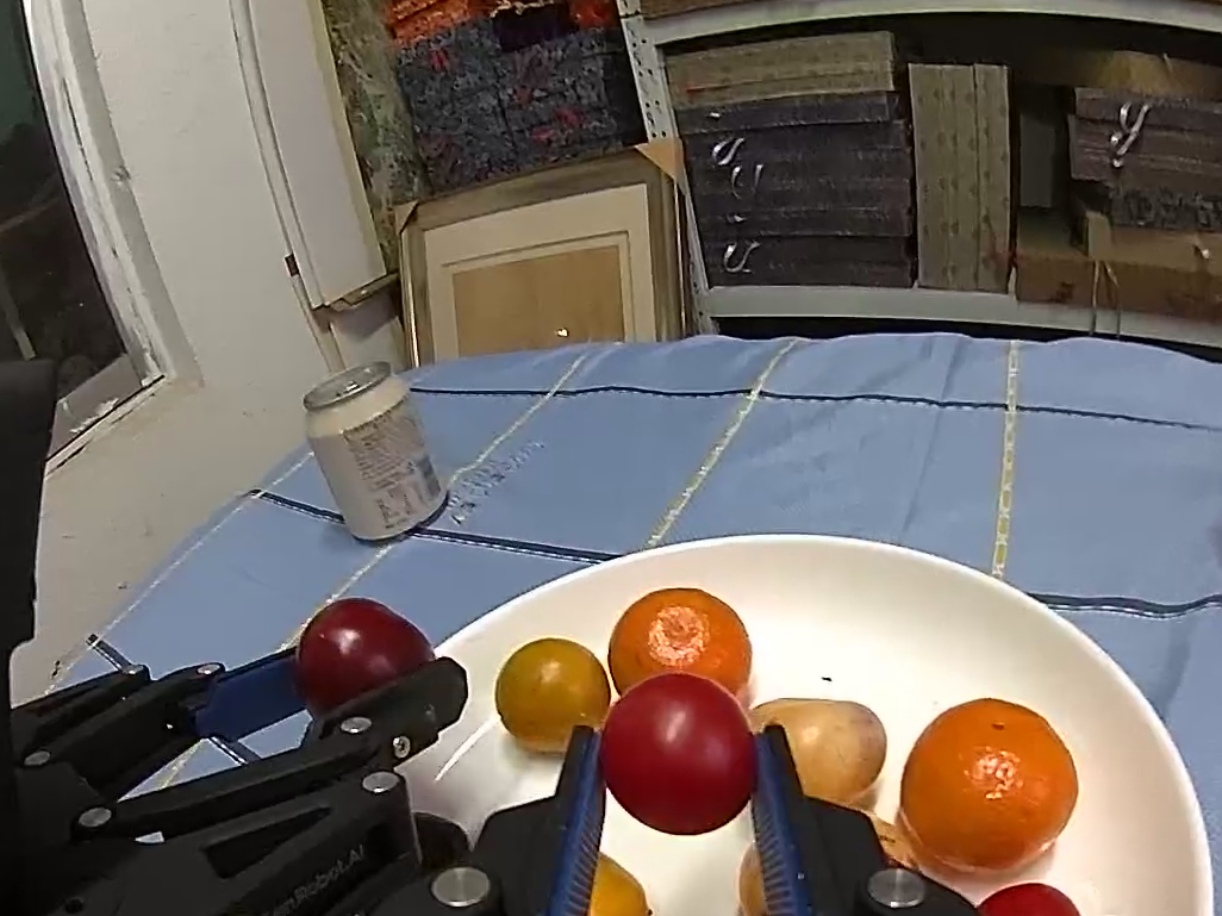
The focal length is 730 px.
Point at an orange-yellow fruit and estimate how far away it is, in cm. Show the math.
Pixel: (550, 690)
Opposite edges: (502, 724), (598, 661)
Size in the image = sqrt((598 - 502)**2 + (724 - 661)**2) = 115 px
Physical size ~ 3.8 cm
Distance from the camera = focal length * physical size / size in the image = 730 * 3.8 / 115 = 24.1 cm
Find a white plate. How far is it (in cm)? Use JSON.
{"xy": [901, 630], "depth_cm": 24.6}
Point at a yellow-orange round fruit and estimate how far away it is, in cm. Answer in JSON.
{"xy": [986, 797], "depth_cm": 15.9}
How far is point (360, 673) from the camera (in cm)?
17.4
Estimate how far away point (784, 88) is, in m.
1.009
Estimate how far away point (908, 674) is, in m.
0.238
